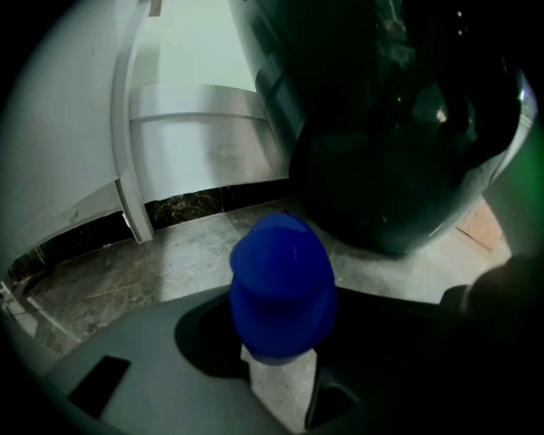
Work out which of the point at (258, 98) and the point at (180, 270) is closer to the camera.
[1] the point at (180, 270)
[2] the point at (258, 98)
1
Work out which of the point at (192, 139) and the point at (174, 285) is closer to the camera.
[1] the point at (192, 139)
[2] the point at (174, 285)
2
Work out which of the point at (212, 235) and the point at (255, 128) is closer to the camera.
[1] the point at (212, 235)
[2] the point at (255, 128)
1
